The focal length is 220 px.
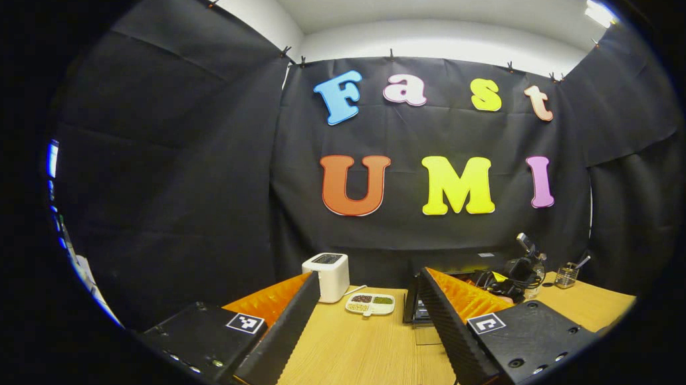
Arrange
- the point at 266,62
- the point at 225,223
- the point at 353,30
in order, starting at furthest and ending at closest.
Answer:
the point at 353,30 > the point at 266,62 > the point at 225,223

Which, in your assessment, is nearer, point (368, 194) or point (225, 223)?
point (225, 223)

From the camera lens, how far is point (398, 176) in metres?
0.861

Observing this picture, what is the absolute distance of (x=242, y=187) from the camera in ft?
2.490

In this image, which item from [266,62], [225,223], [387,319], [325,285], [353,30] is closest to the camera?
[387,319]

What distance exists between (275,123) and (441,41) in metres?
1.272

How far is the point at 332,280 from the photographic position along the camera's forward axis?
1.904 ft

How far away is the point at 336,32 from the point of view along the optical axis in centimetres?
127.3

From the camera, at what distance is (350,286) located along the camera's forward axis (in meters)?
0.745

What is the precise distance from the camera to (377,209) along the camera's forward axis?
0.851m

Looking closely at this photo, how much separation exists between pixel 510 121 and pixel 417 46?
0.859 meters

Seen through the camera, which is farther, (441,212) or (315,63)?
(315,63)

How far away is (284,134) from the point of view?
3.020ft

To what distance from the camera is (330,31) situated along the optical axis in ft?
4.277

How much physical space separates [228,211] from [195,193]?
156 mm

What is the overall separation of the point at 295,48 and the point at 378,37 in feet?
2.384

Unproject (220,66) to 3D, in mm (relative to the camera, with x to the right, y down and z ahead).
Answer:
(-514, -542, 592)

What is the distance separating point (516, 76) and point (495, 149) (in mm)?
597

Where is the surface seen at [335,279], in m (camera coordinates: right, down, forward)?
(-0.030, 0.294, 0.583)

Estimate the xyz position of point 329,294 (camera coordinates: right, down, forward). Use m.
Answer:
(-0.051, 0.351, 0.577)

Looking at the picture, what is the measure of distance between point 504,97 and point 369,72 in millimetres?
750

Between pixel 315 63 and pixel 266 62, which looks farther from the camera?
pixel 315 63

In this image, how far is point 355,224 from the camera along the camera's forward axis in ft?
2.814
